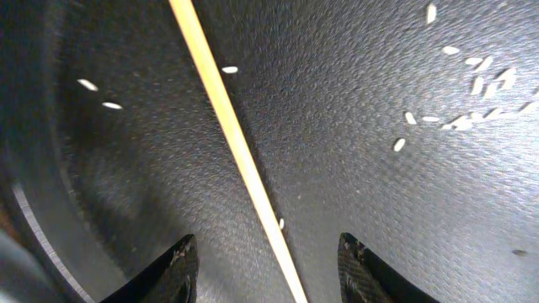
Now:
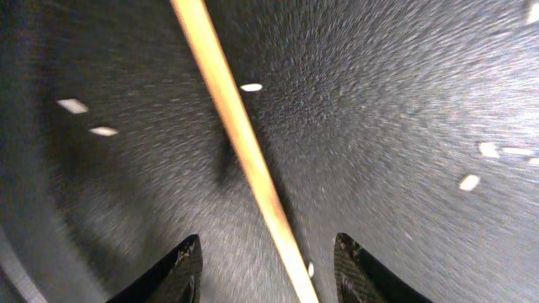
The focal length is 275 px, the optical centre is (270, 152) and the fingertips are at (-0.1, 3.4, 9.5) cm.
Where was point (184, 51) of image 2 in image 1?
[179, 41]
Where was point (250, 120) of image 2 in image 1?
[229, 96]
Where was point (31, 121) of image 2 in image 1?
[52, 97]
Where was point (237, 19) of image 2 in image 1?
[218, 17]
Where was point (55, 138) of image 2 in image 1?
[69, 112]
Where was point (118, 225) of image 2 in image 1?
[121, 188]
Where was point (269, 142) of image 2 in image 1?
[244, 113]
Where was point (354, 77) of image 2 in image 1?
[307, 61]
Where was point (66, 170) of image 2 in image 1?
[78, 139]
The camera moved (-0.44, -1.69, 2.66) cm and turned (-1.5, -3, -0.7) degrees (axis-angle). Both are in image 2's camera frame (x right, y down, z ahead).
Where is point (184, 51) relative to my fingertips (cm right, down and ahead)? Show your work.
In image 1: (179, 41)
Lens distortion: small
Corrected for the turn = (179, 41) rotated by (1.5, 3, 0.7) degrees = (195, 33)
Disparity in y = 33 − 51 = -18 px
Pixels from centre = 33 − 152 = -119 px
Depth = (focal length × move down − pixels from centre × move ahead) ÷ disparity = (275 × (-1.69) − (-119) × 2.66) ÷ (-18) = (-464.75 − (-316.54)) ÷ (-18) = -148.21 ÷ (-18) = 8.2 cm
Right of the camera = (x − centre x) × depth ÷ focal length = (184 − 270) × 8.2 ÷ 275 = -2.6 cm
Down from the camera = (y − centre y) × depth ÷ focal length = (51 − 152) × 8.2 ÷ 275 = -3.0 cm
From the fingertips = (right, down, depth) − fingertips = (-2.6, -3.0, 8.2) − (-0.1, 3.4, 9.5) = (-2.5, -6.4, -1.3) cm
If I closed now, would that point be between the fingertips? no
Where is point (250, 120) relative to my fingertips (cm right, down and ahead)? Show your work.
In image 1: (229, 96)
Lens distortion: small
Corrected for the turn = (229, 96) rotated by (1.5, 3, 0.7) degrees = (244, 88)
Disparity in y = 88 − 120 = -32 px
Pixels from centre = 88 − 152 = -64 px
Depth = (focal length × move down − pixels from centre × move ahead) ÷ disparity = (275 × (-1.69) − (-64) × 2.66) ÷ (-32) = (-464.75 − (-170.24)) ÷ (-32) = -294.51 ÷ (-32) = 9.2 cm
Right of the camera = (x − centre x) × depth ÷ focal length = (250 − 270) × 9.2 ÷ 275 = -0.7 cm
Down from the camera = (y − centre y) × depth ÷ focal length = (120 − 152) × 9.2 ÷ 275 = -1.1 cm
From the fingertips = (right, down, depth) − fingertips = (-0.7, -1.1, 9.2) − (-0.1, 3.4, 9.5) = (-0.6, -4.5, -0.3) cm
If I closed now, would that point be between the fingertips? no
